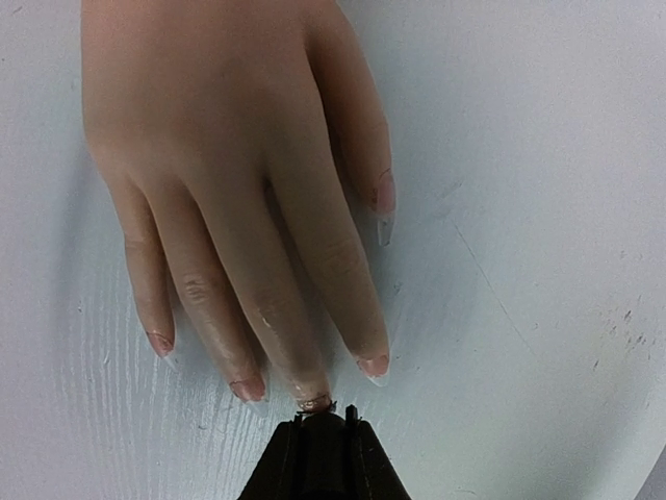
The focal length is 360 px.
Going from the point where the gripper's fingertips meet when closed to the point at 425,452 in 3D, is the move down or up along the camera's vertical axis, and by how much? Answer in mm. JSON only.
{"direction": "down", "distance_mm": 36}

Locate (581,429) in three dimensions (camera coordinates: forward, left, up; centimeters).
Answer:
(15.0, -14.5, -10.1)

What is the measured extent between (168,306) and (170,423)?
0.173 ft

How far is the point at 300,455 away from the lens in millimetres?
74

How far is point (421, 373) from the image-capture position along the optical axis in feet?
0.426

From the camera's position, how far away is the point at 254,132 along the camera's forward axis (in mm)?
83

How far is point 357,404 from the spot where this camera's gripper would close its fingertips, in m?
0.036

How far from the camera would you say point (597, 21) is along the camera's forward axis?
0.407 feet

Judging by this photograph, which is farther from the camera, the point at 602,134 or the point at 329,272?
the point at 602,134

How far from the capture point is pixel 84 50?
0.252 feet

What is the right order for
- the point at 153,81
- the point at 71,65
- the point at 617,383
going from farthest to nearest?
the point at 617,383, the point at 71,65, the point at 153,81

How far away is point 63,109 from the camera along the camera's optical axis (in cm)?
10.1

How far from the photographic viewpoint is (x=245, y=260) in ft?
0.303

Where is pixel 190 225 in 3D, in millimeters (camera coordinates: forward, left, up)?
(91, 36, 7)

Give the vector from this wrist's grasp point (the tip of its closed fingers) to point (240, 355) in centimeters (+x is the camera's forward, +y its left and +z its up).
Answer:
(1.3, 2.9, 1.8)

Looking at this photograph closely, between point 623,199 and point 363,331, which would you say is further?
point 623,199

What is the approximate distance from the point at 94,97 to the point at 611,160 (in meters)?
0.210

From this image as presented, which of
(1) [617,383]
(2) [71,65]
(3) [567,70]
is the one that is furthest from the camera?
(1) [617,383]

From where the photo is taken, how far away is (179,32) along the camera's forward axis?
0.245 feet

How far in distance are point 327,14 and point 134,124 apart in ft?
0.203

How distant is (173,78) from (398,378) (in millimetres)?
124

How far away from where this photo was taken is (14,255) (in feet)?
0.340

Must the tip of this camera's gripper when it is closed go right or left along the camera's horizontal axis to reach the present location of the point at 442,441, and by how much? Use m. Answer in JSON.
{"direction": "right", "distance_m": 0.049}

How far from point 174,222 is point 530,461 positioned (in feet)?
0.656

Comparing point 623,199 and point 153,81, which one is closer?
point 153,81

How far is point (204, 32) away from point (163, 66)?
1.3 centimetres

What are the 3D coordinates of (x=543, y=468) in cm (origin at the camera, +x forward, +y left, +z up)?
(15.0, -12.2, -12.1)
